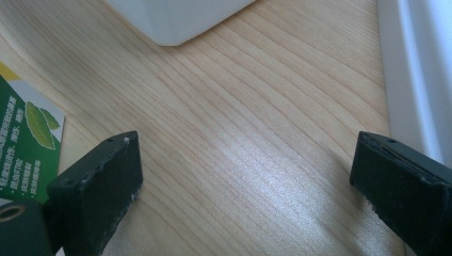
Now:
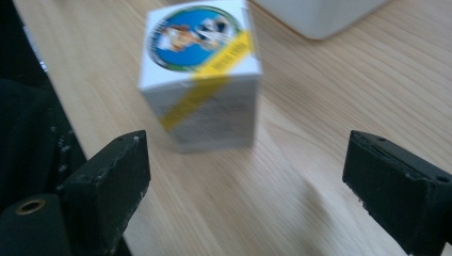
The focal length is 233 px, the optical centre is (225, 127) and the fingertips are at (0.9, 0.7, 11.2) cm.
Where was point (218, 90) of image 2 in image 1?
out of view
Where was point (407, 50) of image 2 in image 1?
[283, 55]
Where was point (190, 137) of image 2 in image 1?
out of view
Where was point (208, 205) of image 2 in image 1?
out of view
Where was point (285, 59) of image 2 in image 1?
[130, 74]
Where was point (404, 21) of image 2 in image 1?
[286, 20]
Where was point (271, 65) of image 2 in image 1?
[109, 85]
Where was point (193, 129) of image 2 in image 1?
out of view
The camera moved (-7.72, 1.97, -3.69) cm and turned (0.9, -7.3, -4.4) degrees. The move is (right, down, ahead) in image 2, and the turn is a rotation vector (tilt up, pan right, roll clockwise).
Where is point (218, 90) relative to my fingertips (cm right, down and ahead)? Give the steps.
Same point in image 1: out of view, so can't triangulate
Depth ≈ 9.5 cm
Right of the camera = (x − centre x) × depth / focal length = (218 − 225) × 9.5 / 233 = -0.3 cm
Down from the camera = (y − centre y) × depth / focal length = (90 − 127) × 9.5 / 233 = -1.5 cm
From the fingertips = (right, down, depth) − fingertips = (-0.3, -1.5, 9.5) − (0.9, 0.7, 11.2) = (-1.2, -2.2, -1.7) cm
Would closing now pinch that exact spot? no
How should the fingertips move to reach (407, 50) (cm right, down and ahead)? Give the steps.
Same point in image 1: (283, 55)
Lens distortion: small
With the camera's turn undone = (283, 55) rotated by (-0.9, 7.3, 4.4) degrees = (321, 62)
Disparity in x = 321 − 407 = -86 px
Pixels from centre = 321 − 225 = 96 px
Depth = (focal length × move right − pixels from centre × move ahead) / disparity = (233 × (-7.72) − 96 × (-3.69)) / (-86) = (-1798.76 − (-354.24)) / (-86) = -1444.52 / (-86) = 16.8 cm
Right of the camera ≈ 13.3 cm
Down from the camera ≈ -5.7 cm
From the fingertips = (right, down, depth) − fingertips = (13.3, -5.7, 16.8) − (0.9, 0.7, 11.2) = (12.4, -6.4, 5.6) cm
Would closing now pinch that exact spot? no
